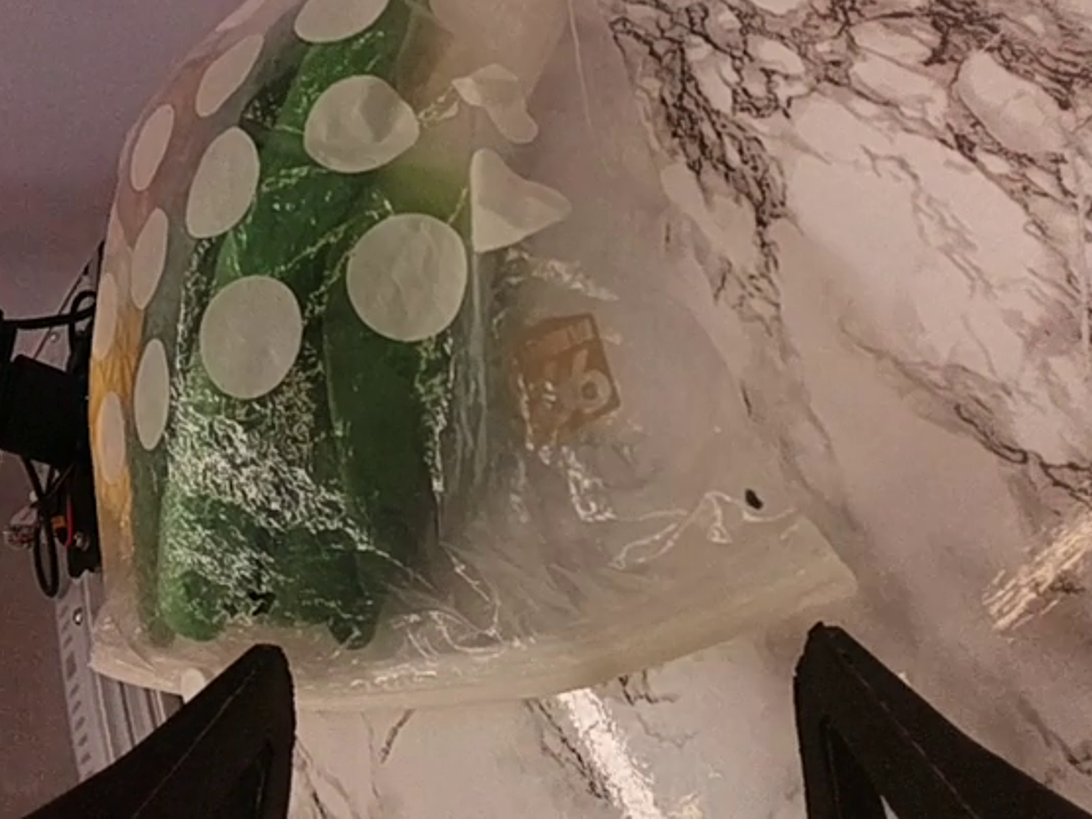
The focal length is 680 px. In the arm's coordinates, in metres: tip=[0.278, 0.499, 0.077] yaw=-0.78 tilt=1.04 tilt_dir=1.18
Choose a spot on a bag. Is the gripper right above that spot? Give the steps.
Bag: at (424, 440)
Where the gripper would land: (693, 669)
Offset right in the picture ≈ -0.042 m
Offset up in the picture ≈ 0.054 m
Picture right, in the arm's axes = (cos(yaw), sin(yaw)) = (cos(-0.78), sin(-0.78)) = (0.711, -0.703)
Picture up, in the arm's axes = (-sin(yaw), cos(yaw)) = (0.703, 0.711)
Move = offset right * picture right + offset up * picture up = -0.042 * (0.711, -0.703) + 0.054 * (0.703, 0.711) = (0.008, 0.068) m
Target = tip + move = (0.278, 0.499) + (0.008, 0.068) = (0.286, 0.567) m
Distance to move = sqrt(0.008^2 + 0.068^2) = 0.068 m
Lined up (within 0.02 m)? 0.068 >= 0.02, so no
